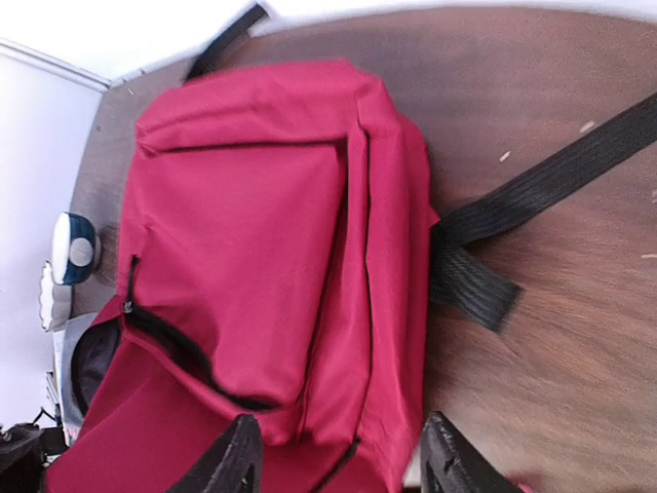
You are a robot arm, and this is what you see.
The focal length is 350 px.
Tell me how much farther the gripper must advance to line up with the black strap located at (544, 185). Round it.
11 centimetres

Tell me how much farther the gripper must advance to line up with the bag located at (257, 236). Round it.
13 centimetres

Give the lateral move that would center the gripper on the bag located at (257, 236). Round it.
5 centimetres to the left

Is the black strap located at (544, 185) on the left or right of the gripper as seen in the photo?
right

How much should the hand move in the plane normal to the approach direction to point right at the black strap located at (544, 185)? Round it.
12 centimetres to the right; 5 centimetres up

